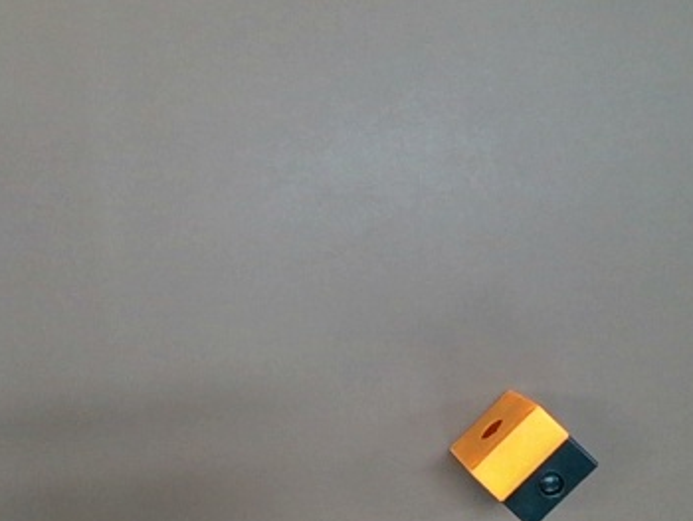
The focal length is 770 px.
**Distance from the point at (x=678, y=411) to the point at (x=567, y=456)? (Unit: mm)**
144 mm.

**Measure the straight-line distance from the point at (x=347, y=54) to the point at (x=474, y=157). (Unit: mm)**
133 mm.

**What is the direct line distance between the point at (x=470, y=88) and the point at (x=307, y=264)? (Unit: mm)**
194 mm.

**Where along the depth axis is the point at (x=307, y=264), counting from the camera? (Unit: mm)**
644 mm.

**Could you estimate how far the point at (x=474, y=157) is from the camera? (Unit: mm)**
657 mm.

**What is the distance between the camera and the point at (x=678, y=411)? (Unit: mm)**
674 mm.

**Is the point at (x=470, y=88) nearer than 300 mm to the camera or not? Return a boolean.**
False

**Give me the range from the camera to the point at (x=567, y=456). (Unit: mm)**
586 mm.

